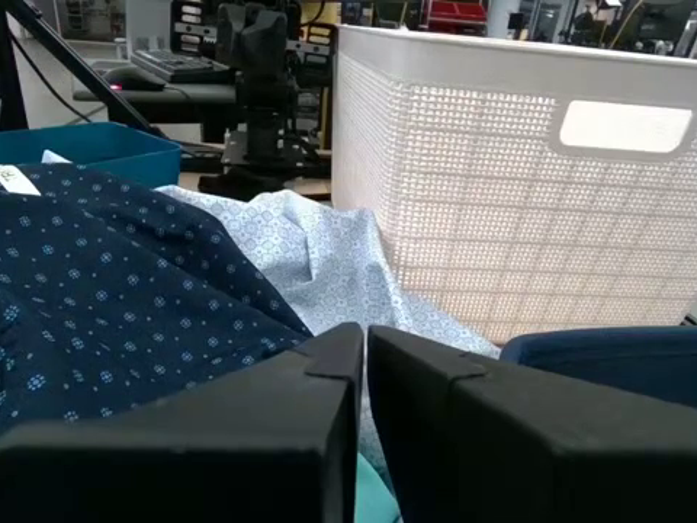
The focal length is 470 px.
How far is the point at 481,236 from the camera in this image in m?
0.303

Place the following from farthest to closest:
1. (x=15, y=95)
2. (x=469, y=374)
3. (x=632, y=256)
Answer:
(x=15, y=95) > (x=632, y=256) > (x=469, y=374)

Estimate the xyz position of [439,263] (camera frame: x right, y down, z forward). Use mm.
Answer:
(58, 1, 310)

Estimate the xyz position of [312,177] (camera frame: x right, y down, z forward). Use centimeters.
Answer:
(-5.9, -13.5, 76.2)

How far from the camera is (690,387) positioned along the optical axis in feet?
0.634

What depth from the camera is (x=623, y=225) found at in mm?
317

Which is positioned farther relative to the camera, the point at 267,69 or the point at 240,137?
the point at 240,137

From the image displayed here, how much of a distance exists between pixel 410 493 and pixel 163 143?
0.616 metres

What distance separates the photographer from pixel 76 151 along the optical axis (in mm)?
624

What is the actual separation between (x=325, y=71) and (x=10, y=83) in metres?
0.462

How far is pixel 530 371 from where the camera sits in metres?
0.065

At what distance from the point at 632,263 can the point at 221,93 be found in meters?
0.905

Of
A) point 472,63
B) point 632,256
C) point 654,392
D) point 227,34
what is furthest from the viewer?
point 227,34

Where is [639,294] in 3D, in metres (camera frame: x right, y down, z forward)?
(0.211, 0.024, 0.354)

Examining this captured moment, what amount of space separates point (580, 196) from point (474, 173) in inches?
2.91

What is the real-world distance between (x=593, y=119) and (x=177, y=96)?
34.68 inches

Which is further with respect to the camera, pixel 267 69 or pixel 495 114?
pixel 267 69

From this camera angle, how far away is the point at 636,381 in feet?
0.612

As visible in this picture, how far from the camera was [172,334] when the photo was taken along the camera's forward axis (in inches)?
9.59

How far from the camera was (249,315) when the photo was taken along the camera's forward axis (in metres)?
0.261

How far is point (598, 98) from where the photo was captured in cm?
26.5

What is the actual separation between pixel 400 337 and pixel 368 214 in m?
0.240

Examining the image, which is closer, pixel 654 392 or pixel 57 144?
pixel 654 392
